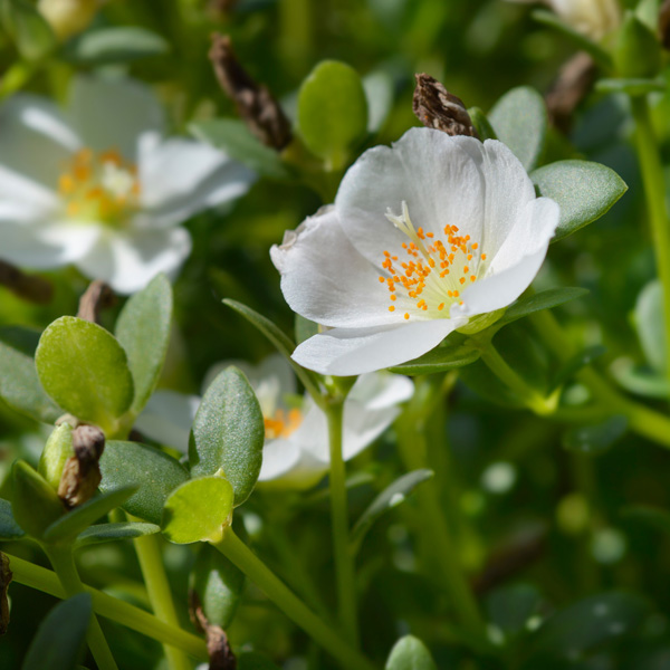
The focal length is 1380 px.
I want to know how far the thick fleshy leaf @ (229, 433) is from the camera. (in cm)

12

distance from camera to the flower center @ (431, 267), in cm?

14

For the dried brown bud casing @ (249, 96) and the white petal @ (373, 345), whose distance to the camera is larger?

dried brown bud casing

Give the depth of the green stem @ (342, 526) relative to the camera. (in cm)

13

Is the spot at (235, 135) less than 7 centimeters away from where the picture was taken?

no

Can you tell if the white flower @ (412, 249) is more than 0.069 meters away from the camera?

yes

